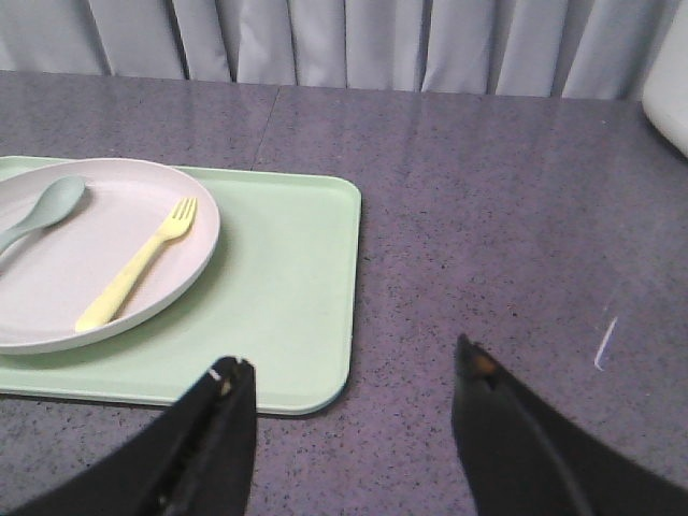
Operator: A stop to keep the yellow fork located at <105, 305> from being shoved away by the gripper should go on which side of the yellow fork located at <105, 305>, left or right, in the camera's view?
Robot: left
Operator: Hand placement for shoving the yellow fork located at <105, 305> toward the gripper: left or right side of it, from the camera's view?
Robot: left
